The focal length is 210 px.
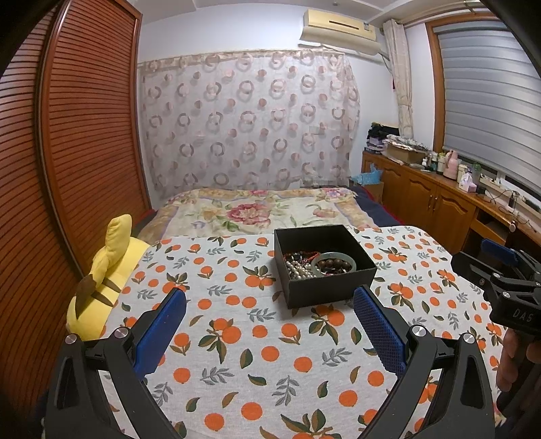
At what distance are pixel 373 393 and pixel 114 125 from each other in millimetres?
1293

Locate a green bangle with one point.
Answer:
(333,260)

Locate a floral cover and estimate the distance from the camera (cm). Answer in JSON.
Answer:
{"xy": [257, 212], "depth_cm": 122.3}

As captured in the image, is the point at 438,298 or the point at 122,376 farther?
the point at 438,298

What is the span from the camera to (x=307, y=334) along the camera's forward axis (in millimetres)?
237

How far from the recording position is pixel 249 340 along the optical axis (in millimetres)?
230

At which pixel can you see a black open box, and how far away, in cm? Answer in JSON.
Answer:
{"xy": [330, 292], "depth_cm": 26.8}

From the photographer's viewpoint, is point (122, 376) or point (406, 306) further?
point (406, 306)

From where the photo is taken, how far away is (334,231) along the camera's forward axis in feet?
1.199

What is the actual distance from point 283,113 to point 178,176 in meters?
1.284

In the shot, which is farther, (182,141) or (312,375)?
(182,141)

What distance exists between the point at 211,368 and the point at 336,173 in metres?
2.302

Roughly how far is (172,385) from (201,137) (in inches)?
83.65

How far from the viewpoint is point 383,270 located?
334 millimetres

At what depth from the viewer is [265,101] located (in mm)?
1791

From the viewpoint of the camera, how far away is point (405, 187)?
4.969 feet

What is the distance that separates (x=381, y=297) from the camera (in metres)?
0.280

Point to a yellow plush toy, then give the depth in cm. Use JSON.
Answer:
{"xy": [101, 280], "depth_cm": 37.5}

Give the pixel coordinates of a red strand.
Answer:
(310, 257)

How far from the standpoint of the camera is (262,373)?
191 millimetres

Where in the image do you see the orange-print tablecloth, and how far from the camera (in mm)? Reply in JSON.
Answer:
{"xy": [257, 354], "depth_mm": 213}

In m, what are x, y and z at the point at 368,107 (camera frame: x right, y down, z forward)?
(1.118, -1.395, 1.873)

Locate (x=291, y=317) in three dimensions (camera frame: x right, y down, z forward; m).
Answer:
(0.029, 0.117, 0.262)
